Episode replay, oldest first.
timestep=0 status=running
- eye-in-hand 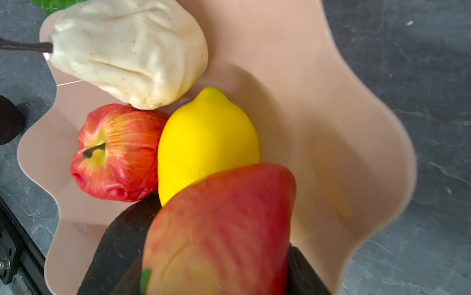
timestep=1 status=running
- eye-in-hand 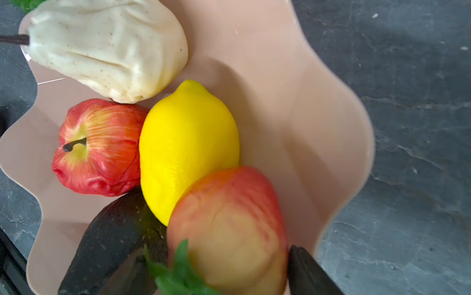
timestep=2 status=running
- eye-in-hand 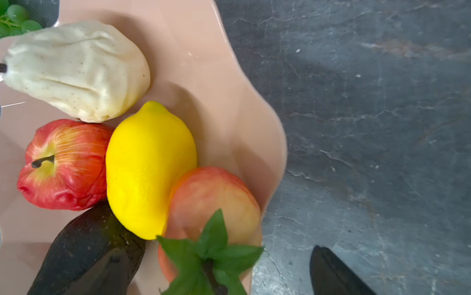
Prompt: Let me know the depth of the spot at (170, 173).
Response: 0.146 m

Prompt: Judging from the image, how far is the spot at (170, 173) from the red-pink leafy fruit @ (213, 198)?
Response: 0.054 m

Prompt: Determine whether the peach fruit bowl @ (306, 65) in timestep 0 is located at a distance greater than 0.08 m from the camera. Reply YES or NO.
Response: YES

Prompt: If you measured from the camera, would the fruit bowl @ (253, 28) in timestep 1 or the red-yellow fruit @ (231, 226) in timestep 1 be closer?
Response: The red-yellow fruit

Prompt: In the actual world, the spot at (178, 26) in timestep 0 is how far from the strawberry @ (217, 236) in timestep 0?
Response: 0.103 m

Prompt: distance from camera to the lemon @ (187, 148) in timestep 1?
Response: 0.119 m

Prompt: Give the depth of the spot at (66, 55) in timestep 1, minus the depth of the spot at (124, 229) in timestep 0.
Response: -0.042 m

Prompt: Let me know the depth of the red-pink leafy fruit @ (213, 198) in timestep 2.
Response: 0.102 m

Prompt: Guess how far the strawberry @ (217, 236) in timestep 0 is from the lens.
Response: 0.069 m

